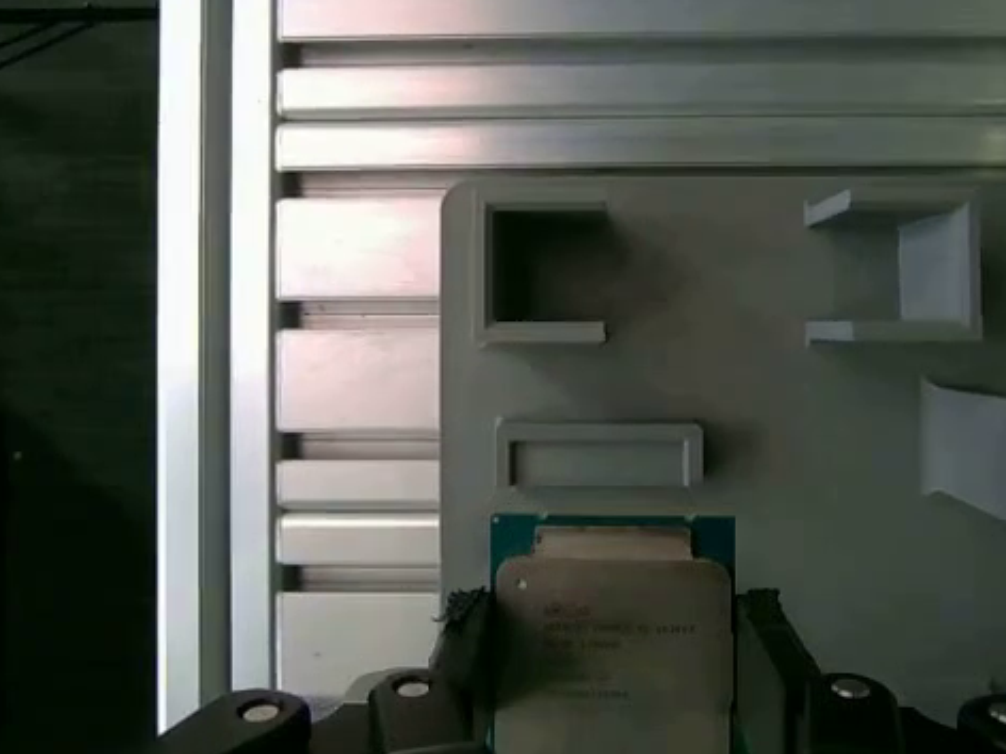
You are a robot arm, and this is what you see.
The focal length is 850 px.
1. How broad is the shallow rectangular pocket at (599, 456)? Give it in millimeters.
About 18 mm.
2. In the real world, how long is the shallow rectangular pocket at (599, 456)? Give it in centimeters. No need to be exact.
About 6 cm.
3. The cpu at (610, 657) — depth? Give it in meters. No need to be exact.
About 0.15 m.
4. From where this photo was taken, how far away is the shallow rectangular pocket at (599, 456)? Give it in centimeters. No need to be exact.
About 24 cm.
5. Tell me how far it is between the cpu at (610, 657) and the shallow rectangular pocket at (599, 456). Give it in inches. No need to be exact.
About 4 in.
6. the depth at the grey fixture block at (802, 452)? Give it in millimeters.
About 247 mm.
